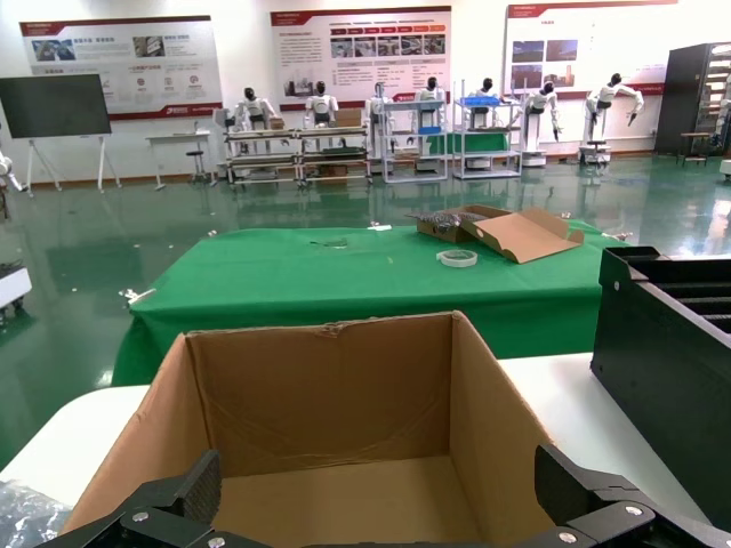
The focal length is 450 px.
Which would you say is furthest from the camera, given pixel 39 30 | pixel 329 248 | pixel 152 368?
pixel 39 30

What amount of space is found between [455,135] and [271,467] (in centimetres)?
646.2

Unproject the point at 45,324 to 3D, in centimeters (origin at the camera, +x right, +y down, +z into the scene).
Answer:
(-177.2, 29.4, 247.7)

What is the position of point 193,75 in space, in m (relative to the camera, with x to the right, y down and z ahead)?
(-2.485, -2.889, 6.549)

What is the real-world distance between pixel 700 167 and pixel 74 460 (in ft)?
24.988

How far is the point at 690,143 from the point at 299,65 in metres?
5.770

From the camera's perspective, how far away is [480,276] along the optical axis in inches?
38.25

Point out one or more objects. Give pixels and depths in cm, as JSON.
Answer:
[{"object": "bare box", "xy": [332, 389], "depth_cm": 40.8}, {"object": "packaging", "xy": [21, 515], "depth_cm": 40.4}, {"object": "tape roll", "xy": [457, 258], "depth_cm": 107.7}, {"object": "opened carton", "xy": [520, 234], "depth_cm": 115.2}]

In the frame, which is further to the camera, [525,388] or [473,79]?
[473,79]

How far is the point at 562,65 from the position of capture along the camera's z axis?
261.32 inches

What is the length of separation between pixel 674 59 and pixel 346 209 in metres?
5.324

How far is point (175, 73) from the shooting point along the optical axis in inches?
255.53

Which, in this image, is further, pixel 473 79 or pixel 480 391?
pixel 473 79

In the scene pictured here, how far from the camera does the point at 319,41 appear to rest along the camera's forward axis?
672.5 centimetres

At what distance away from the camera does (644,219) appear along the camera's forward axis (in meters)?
4.032

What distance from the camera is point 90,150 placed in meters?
6.482

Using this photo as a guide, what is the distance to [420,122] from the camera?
256.79 inches

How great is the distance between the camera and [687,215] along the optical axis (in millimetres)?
4128
